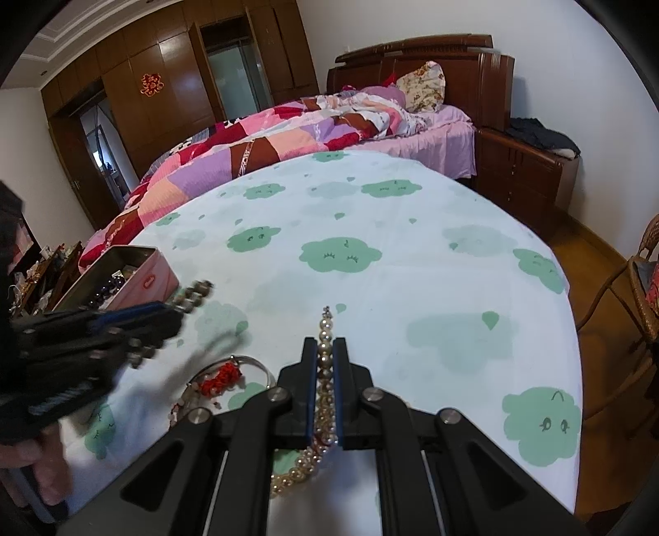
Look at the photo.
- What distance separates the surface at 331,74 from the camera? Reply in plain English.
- Its depth is about 2.023 metres.
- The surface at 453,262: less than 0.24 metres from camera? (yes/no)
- Yes.
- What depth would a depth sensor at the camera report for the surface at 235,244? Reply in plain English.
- Depth: 0.263 metres.
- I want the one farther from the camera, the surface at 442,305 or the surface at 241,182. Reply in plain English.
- The surface at 241,182 sits farther back.
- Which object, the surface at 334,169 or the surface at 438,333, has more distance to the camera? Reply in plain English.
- The surface at 334,169 lies farther out.
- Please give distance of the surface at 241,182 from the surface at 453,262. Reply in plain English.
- approx 0.359 metres
